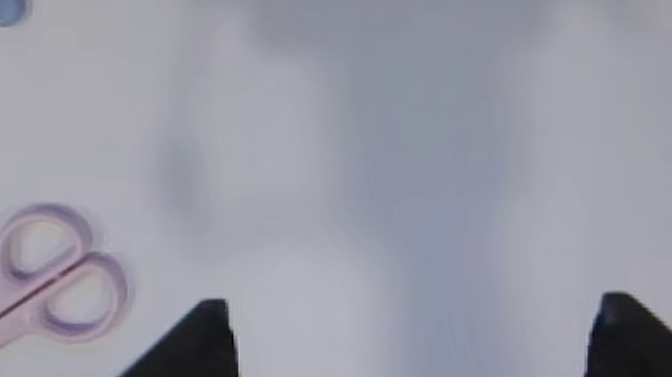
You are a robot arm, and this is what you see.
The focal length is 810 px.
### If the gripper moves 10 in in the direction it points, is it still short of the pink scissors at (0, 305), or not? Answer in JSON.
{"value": false}

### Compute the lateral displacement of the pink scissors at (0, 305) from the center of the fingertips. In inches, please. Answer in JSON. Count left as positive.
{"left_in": 5.9}

